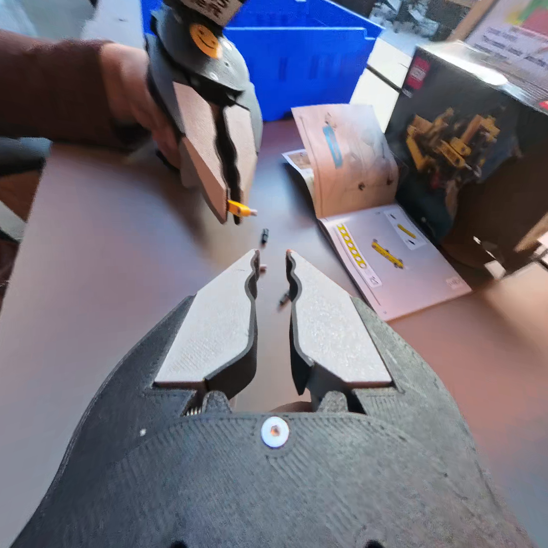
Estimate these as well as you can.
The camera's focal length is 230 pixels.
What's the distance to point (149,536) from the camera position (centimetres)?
Roughly 3.7 centimetres.
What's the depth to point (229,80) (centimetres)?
About 19.0 centimetres from the camera.
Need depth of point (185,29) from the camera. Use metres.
Estimated at 0.172 metres.
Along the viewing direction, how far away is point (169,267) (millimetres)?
About 200 millimetres from the camera.
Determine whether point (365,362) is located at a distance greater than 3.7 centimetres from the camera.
yep
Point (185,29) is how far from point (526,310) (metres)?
About 0.366 metres apart.
